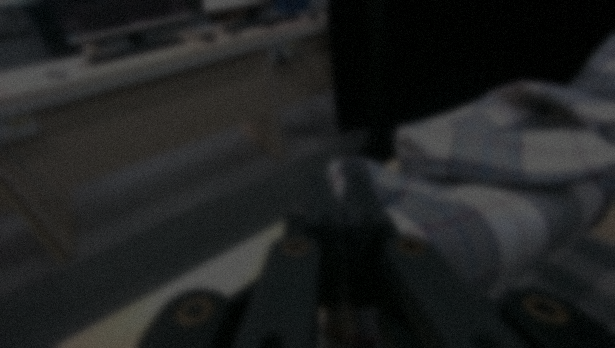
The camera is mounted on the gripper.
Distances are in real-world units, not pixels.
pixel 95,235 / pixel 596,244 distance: 189 cm
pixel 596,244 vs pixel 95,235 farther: pixel 95,235
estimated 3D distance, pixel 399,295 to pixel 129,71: 149 cm
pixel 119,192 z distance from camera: 188 cm
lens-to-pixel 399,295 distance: 6 cm
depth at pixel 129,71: 128 cm
